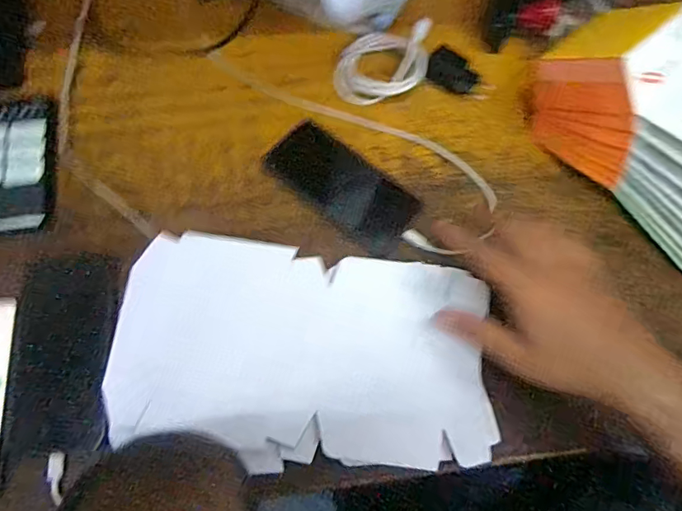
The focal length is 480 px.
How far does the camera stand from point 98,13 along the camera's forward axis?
1.719 ft

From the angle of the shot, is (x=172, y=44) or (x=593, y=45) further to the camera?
(x=172, y=44)

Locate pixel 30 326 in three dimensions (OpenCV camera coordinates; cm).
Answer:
(-27.5, 6.3, 41.2)

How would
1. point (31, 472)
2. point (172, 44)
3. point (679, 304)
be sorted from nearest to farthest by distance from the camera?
point (31, 472) < point (679, 304) < point (172, 44)

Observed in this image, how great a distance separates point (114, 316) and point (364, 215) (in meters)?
0.256

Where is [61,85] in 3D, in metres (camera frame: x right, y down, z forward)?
(-0.305, -0.186, 0.509)

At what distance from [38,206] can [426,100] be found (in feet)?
1.393

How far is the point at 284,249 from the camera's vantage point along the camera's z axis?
46.2 centimetres

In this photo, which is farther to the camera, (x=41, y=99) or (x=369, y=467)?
(x=41, y=99)

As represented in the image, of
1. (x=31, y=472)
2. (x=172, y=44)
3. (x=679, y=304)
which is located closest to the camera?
(x=31, y=472)

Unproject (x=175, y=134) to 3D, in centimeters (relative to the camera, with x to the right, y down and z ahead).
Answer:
(-18.0, -13.1, 51.4)

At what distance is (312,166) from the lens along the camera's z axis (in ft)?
1.648

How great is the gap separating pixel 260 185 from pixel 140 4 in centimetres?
26.9

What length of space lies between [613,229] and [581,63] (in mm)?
166

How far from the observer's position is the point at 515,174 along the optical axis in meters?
0.532

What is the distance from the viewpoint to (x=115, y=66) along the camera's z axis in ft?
1.718

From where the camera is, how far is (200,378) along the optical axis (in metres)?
0.413

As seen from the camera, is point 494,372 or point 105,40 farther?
point 105,40

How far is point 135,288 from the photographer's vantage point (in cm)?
42.3

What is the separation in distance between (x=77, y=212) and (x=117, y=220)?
41 mm

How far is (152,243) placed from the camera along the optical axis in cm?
43.7

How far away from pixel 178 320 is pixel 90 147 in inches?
8.60

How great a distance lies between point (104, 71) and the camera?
51.9cm
